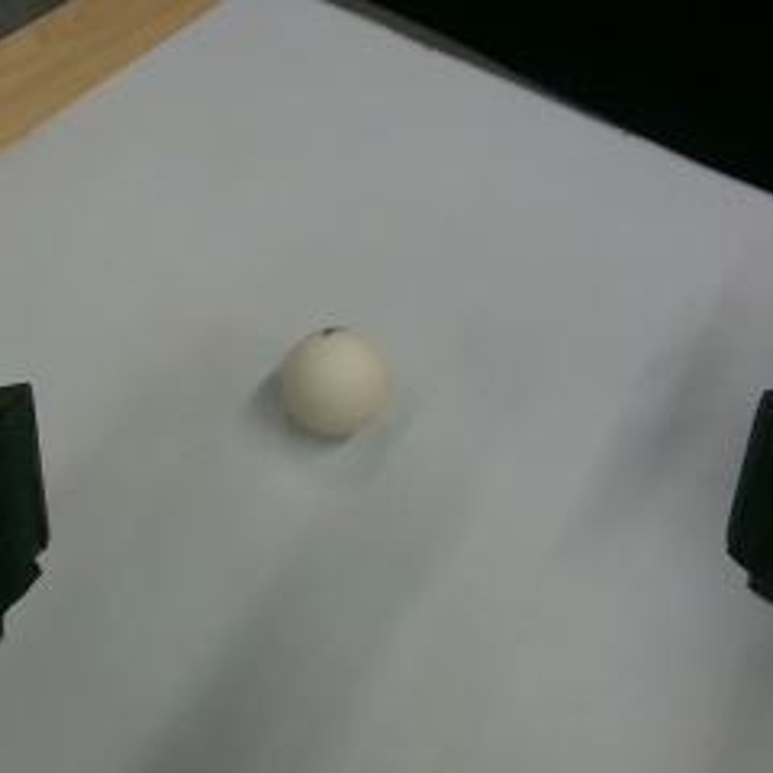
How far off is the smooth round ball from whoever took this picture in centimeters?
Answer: 24.5
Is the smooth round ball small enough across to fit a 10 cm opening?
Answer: yes
